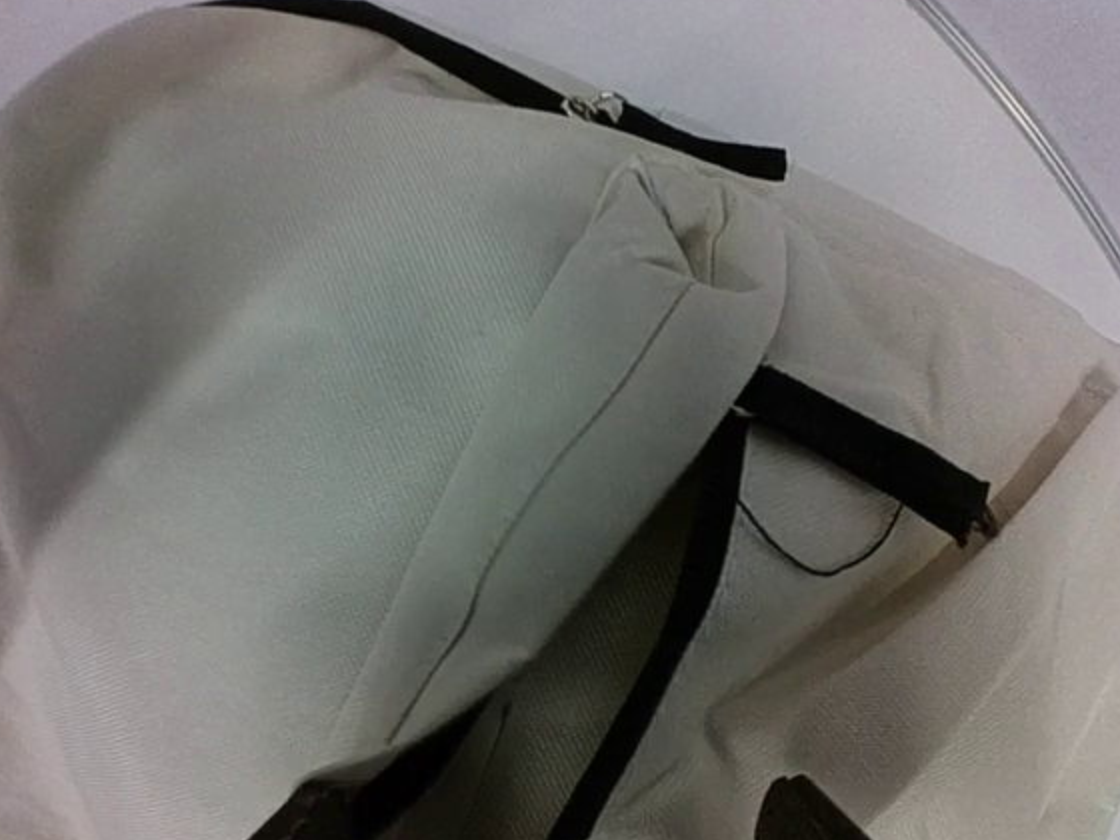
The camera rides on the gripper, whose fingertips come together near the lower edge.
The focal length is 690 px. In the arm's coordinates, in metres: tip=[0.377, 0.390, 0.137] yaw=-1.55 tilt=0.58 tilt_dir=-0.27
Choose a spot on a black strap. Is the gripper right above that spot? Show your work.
Black strap: at (813, 421)
Going straight down, the gripper lands at: (567, 795)
Error right in the picture ≈ 0.041 m
Error up in the picture ≈ 0.059 m
Picture right, in the arm's axes = (cos(yaw), sin(yaw)) = (cos(-1.55), sin(-1.55)) = (0.021, -1.000)
Picture up, in the arm's axes = (-sin(yaw), cos(yaw)) = (1.000, 0.021)
Move = error right × picture right + error up × picture up = 0.041 × (0.021, -1.000) + 0.059 × (1.000, 0.021) = (0.060, -0.040) m
Goal = tip + move = (0.377, 0.390) + (0.060, -0.040) = (0.437, 0.350) m
Distance to move = √(0.060² + (-0.040)²) = 0.072 m
Lined up (within 0.02 m)? 0.072 ≥ 0.02, so no
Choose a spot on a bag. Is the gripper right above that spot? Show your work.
Bag: at (489, 475)
Going straight down, the gripper lands at: (567, 795)
Error right in the picture ≈ -0.011 m
Error up in the picture ≈ 0.051 m
Picture right, in the arm's axes = (cos(yaw), sin(yaw)) = (cos(-1.55), sin(-1.55)) = (0.021, -1.000)
Picture up, in the arm's axes = (-sin(yaw), cos(yaw)) = (1.000, 0.021)
Move = error right × picture right + error up × picture up = -0.011 × (0.021, -1.000) + 0.051 × (1.000, 0.021) = (0.051, 0.012) m
Goal = tip + move = (0.377, 0.390) + (0.051, 0.012) = (0.428, 0.402) m
Distance to move = √(0.051² + 0.012²) = 0.052 m
Lined up (within 0.02 m)? 0.052 ≥ 0.02, so no
